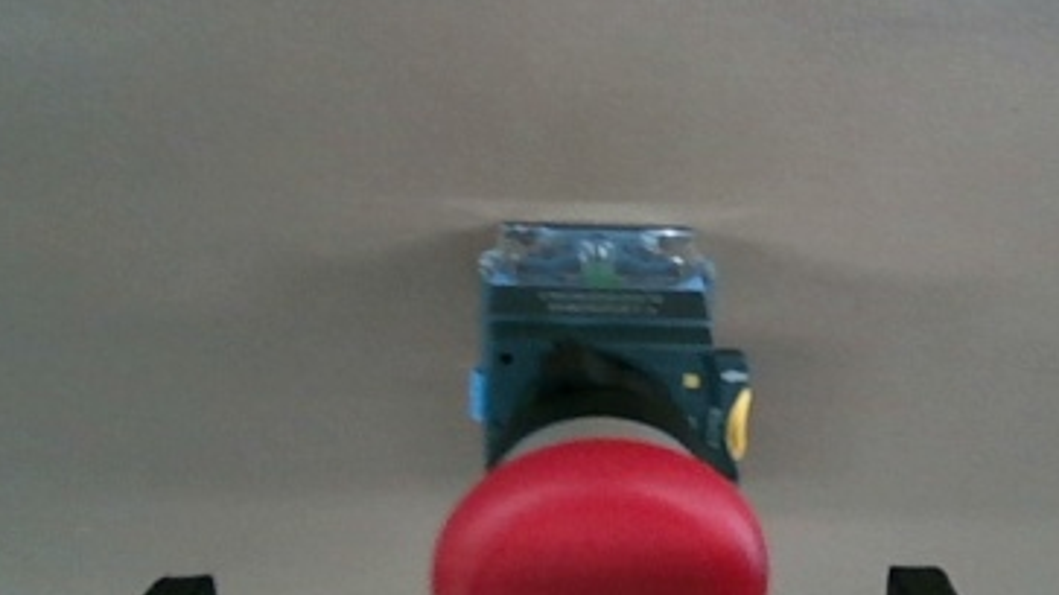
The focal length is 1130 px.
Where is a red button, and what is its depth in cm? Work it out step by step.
Position in the image: (599, 567)
Opposite edges: (433, 580), (765, 580)
Span in the image = 765 - 433 = 332 px
Real span ~ 3.9 cm
Distance = focal length * real span / span in the image = 1130 * 3.9 / 332 = 13.3 cm
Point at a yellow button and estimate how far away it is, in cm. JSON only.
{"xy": [742, 406], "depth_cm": 16.5}
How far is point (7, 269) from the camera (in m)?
0.191
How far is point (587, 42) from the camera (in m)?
0.182
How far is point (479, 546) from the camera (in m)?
0.127
